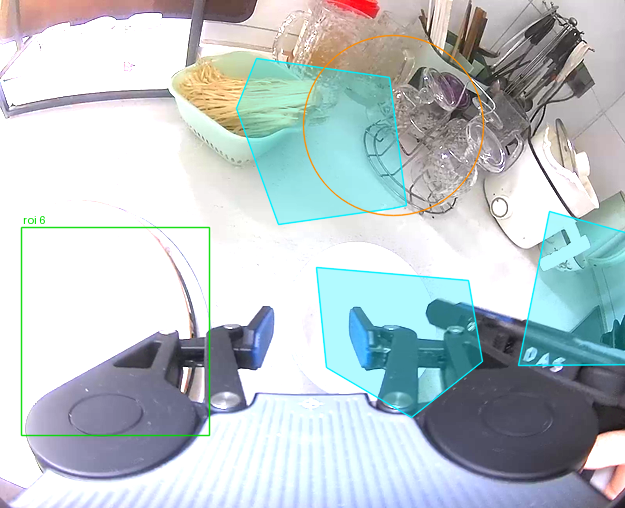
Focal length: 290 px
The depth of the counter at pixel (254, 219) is 27.8 centimetres.
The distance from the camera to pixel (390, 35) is 33.3 centimetres.
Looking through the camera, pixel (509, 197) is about 41.0 centimetres away.
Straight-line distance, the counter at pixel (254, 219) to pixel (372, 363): 20.3 centimetres.
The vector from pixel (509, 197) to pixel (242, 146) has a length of 42.6 centimetres.
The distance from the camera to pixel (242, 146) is 24.6 centimetres.
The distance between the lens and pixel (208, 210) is 26.4 centimetres.
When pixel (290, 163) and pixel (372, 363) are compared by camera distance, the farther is pixel (290, 163).
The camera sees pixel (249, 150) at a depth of 25.7 centimetres.
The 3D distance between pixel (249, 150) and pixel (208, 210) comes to 6.8 centimetres.
